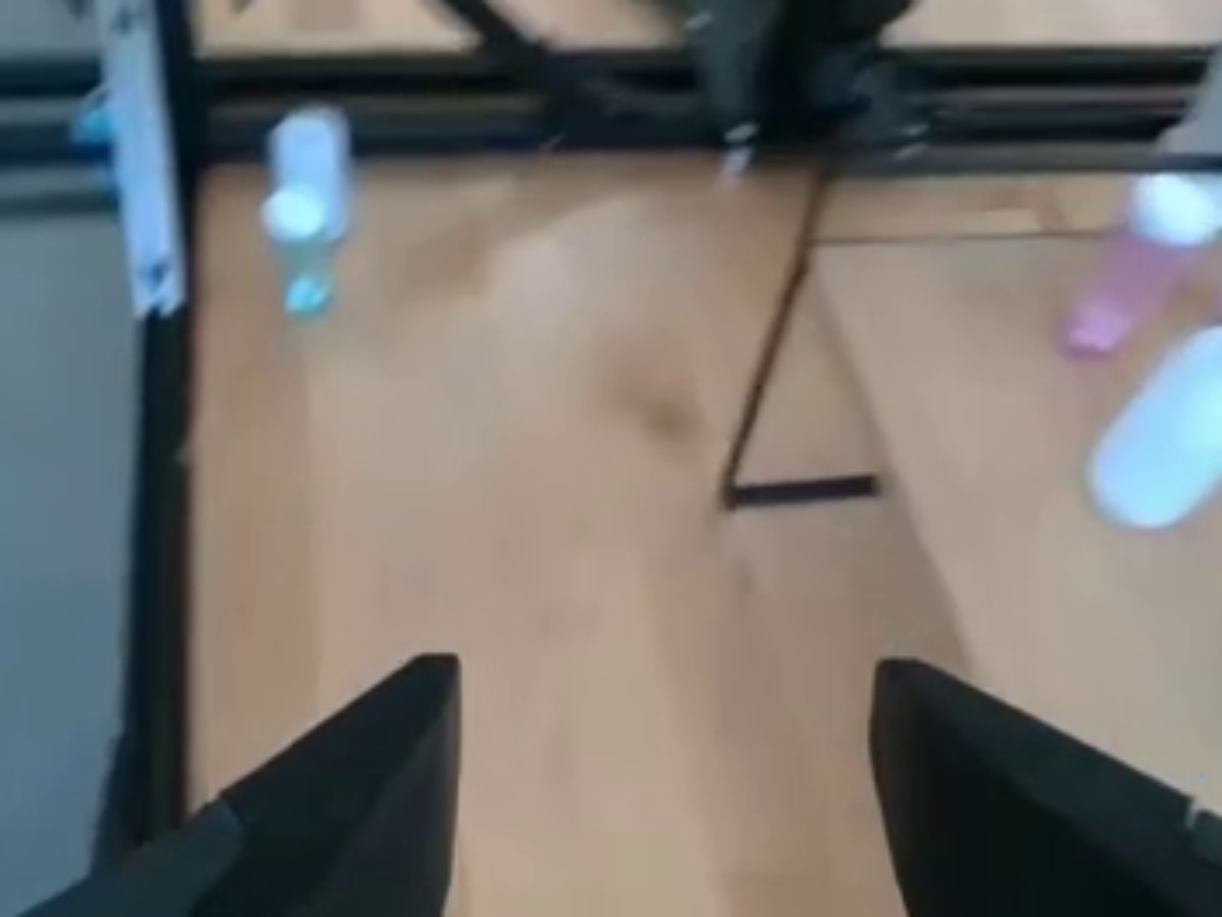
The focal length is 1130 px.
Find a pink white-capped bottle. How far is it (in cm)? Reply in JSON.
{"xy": [1175, 220], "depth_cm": 34.4}
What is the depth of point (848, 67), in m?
0.632
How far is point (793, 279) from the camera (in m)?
0.423
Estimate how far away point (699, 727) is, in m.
0.460
